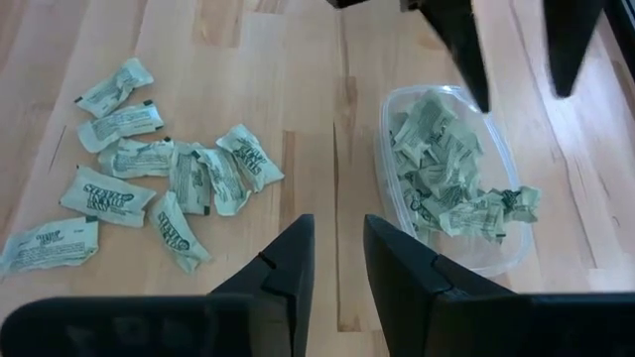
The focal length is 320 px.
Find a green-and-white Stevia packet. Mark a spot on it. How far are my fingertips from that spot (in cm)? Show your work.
Where the fingertips would meet: at (347, 233), depth: about 10.9 cm
Green-and-white Stevia packet: at (104, 197), depth: about 22.1 cm
Forward = object depth - fingertip depth = 22.1 - 10.9 = 11.2 cm
Right of the fingertips: about -15.6 cm
Down from the fingertips: about -0.5 cm
Distance = sqrt(forward^2 + right^2 + down^2) = sqrt(11.2^2 + (-15.6)^2 + (-0.5)^2) = 19.2 cm
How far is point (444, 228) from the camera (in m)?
0.22
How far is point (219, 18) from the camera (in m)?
0.30
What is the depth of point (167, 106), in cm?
26.0
